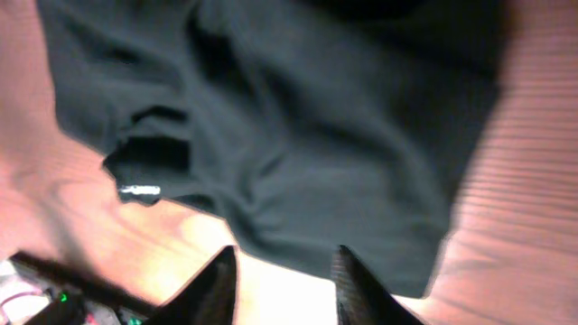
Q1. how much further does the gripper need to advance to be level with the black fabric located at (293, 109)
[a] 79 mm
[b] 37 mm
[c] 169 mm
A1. [a] 79 mm

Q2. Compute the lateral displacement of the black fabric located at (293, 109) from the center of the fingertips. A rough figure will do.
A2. 4 mm right

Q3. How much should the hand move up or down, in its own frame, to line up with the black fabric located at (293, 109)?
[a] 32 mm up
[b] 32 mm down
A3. [a] 32 mm up

